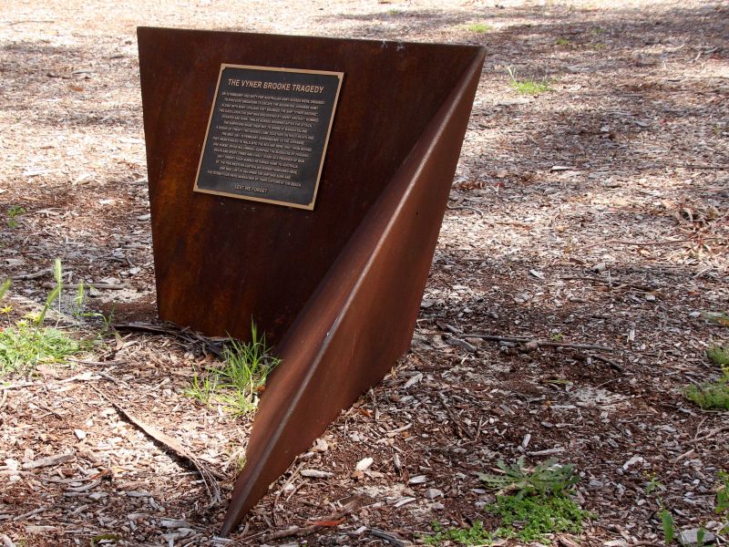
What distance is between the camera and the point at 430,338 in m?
3.57

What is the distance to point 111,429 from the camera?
110 inches

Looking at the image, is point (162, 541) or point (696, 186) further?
point (696, 186)

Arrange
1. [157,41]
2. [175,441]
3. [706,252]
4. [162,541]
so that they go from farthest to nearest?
[706,252] > [157,41] > [175,441] > [162,541]

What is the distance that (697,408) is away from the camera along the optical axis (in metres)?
2.96

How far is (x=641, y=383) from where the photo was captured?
3.15 m

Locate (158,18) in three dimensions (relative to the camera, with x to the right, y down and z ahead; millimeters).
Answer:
(-2792, -3446, 10414)

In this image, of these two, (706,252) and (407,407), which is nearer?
(407,407)

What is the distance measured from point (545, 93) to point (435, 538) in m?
5.80

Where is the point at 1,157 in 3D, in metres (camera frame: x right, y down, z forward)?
(-2.76, -0.88, 5.85)

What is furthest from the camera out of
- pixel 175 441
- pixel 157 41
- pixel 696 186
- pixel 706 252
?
pixel 696 186

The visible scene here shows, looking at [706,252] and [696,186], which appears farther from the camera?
[696,186]

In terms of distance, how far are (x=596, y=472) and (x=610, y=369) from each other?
29.6 inches

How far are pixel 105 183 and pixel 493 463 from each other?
3.85 meters

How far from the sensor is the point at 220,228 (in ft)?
11.1

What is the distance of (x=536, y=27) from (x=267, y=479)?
8.92m

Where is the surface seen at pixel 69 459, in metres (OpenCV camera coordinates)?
(-1.00, 0.63, 2.61)

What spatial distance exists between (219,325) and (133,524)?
124cm

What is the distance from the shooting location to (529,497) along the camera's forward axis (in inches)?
97.6

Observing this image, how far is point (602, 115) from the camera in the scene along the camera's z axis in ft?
21.6

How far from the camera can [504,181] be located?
18.2ft

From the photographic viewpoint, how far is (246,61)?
3.32 m

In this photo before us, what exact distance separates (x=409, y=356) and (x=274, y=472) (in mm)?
1061
